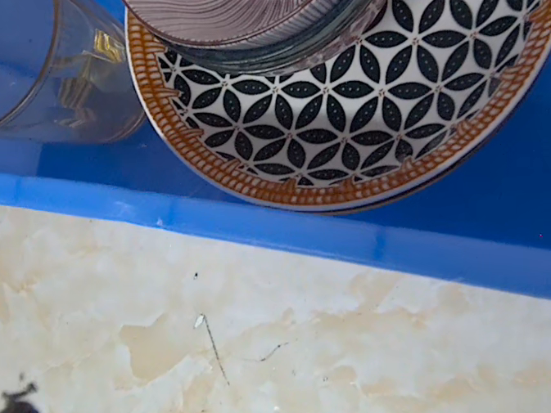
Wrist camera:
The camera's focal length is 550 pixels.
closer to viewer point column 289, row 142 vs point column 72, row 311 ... Point column 289, row 142
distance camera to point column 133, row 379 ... 31.2cm
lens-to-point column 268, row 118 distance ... 25.7cm
